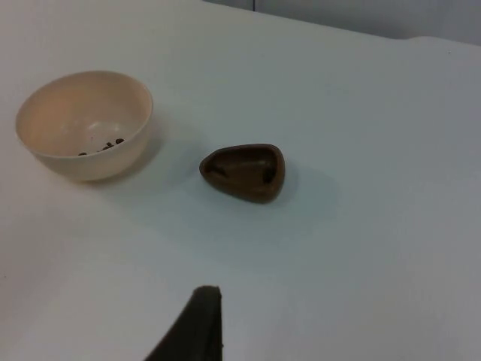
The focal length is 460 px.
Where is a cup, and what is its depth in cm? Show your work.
Pixel: (244, 171)
Endpoints: (200, 173), (285, 173)
Size in pixels = 285 - 200 = 85 px
Actual size ≈ 9.4 cm
Depth = focal length · actual size / size in pixels = 460 · 9.4 / 85 = 50.9 cm
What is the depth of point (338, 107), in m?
0.60
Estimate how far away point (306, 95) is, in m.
0.62
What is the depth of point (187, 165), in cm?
53.7
